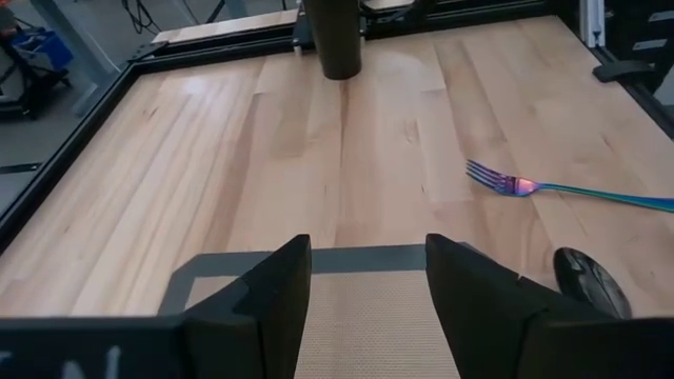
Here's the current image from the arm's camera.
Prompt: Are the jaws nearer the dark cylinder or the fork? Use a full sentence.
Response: Checking the dark cylinder against the fork, the one nearer my gripper is the fork.

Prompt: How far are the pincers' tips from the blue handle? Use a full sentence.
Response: Right now, the blue handle is 0.317 m from the gripper tips.

